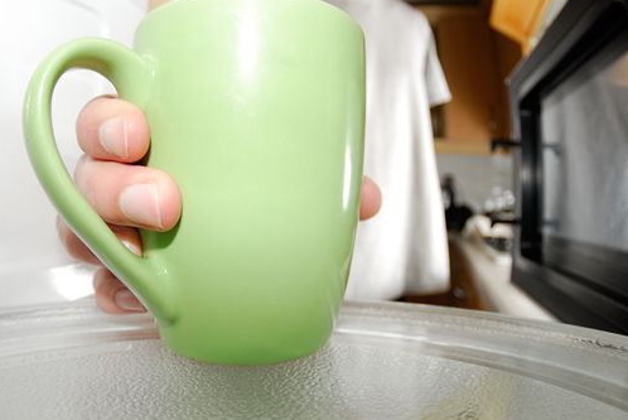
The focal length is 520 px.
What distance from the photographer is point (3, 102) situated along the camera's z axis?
13.9 inches

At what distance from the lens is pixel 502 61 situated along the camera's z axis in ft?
7.25

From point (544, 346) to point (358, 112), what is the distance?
5.9 inches

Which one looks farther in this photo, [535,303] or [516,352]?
[535,303]

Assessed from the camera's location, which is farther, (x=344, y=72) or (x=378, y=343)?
(x=378, y=343)

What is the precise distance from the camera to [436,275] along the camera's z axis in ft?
3.97

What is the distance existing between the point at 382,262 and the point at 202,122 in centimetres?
92

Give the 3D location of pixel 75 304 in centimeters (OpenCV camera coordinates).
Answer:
(-17, 7, 36)

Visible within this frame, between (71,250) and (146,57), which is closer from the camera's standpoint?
(146,57)

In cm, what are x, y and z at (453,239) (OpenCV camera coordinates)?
(48, 10, 184)

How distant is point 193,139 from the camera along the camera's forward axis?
0.69ft

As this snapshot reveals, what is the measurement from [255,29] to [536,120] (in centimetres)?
71

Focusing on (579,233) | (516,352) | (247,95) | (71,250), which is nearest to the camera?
(247,95)

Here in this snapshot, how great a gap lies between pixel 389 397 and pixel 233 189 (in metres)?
0.10

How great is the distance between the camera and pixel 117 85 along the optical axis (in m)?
0.23

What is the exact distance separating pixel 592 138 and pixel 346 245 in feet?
1.62

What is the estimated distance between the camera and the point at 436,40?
2.49m

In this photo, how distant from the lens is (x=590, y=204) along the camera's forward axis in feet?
2.07

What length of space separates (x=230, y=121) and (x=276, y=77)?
3 centimetres

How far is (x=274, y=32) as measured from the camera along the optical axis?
208 mm

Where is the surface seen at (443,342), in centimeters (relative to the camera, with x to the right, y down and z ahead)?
(7, 7, 28)

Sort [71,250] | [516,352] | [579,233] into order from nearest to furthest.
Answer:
[516,352], [71,250], [579,233]

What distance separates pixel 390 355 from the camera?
26cm
